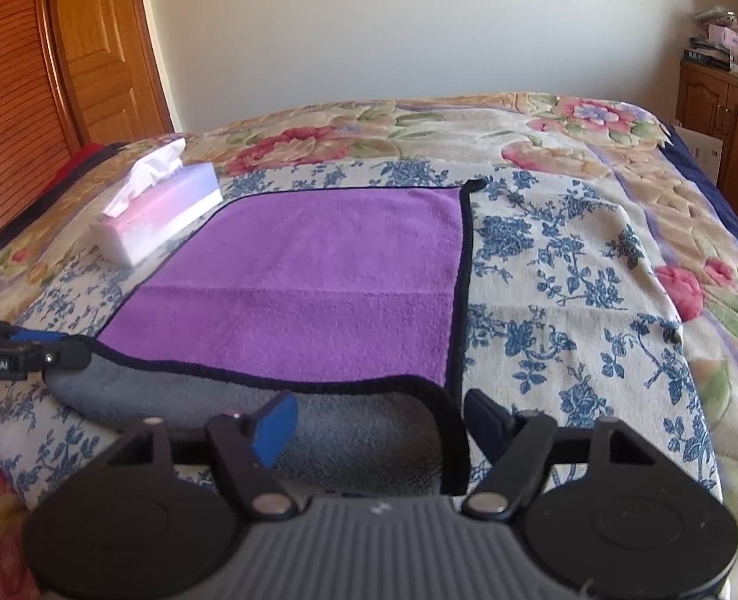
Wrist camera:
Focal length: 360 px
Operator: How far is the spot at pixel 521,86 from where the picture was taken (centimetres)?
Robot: 122.2 cm.
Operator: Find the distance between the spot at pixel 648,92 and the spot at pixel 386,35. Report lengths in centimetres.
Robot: 113.8 cm.
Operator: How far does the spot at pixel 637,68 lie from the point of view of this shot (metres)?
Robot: 0.969 m.
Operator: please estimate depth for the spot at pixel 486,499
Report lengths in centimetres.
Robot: 5.5 cm.
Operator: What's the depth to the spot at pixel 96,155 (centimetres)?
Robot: 75.4 cm.
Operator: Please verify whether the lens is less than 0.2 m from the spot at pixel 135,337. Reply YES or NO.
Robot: NO.
